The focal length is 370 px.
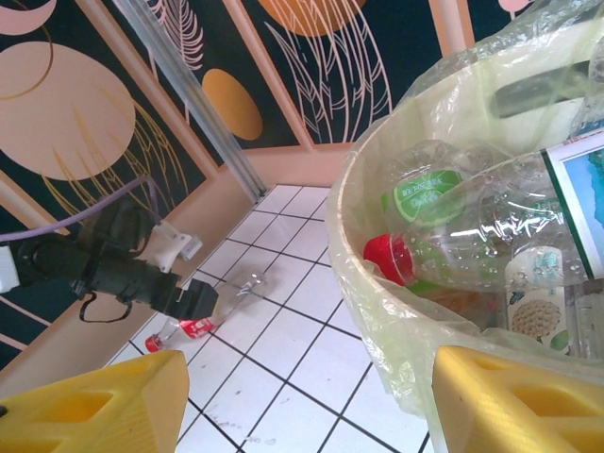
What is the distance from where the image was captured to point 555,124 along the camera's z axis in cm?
30.5

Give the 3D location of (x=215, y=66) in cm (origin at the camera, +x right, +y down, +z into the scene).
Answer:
(-18.0, -34.2, 77.4)

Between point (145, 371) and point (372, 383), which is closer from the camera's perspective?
point (145, 371)

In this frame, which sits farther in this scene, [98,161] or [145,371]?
[98,161]

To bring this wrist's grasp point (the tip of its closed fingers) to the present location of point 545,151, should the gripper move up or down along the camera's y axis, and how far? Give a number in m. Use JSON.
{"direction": "up", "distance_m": 0.070}

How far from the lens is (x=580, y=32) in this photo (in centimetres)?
25.6

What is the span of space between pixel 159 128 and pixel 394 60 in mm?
549

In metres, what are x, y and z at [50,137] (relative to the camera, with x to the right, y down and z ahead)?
(-0.476, -0.176, 0.699)

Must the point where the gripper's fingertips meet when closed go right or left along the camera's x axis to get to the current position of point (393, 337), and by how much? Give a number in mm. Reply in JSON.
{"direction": "right", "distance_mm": 36}

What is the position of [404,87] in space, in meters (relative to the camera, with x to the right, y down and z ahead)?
(0.153, -0.213, 0.552)

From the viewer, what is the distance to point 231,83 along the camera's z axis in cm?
78.4

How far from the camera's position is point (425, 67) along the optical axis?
1.674ft

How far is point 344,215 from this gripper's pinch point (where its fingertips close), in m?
0.137

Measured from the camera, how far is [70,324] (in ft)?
2.474

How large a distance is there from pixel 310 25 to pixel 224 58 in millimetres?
242

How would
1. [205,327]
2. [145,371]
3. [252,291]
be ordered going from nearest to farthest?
[145,371], [205,327], [252,291]

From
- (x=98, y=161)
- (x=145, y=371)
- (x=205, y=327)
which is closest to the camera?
(x=145, y=371)

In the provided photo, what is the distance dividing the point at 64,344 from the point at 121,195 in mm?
428

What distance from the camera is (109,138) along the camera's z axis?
2.523 feet

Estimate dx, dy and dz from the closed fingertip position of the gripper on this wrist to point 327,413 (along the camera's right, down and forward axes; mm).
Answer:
(29, 190, 362)

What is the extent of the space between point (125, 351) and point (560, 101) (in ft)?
2.631

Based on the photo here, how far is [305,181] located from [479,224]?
719 mm

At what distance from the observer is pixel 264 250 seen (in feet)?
2.551

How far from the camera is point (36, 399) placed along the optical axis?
0.217ft

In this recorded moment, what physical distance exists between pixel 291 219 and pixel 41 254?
487mm

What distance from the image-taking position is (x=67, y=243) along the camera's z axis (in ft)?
1.441

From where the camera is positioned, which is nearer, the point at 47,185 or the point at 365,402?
the point at 365,402
